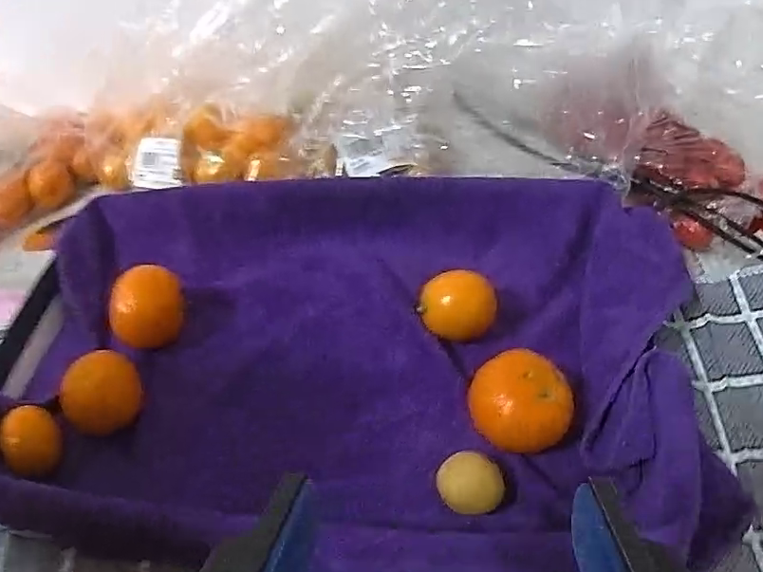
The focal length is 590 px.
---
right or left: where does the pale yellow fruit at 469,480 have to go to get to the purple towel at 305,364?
left
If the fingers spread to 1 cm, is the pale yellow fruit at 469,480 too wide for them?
yes
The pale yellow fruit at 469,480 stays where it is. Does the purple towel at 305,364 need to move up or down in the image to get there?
down
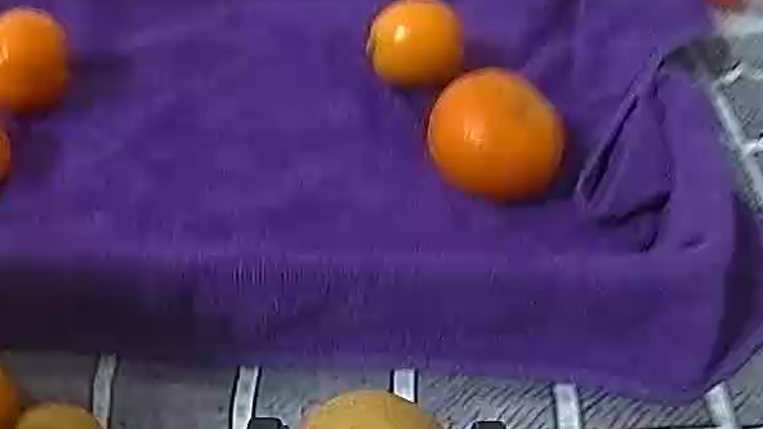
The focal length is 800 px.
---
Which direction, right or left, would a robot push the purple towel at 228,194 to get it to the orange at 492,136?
right
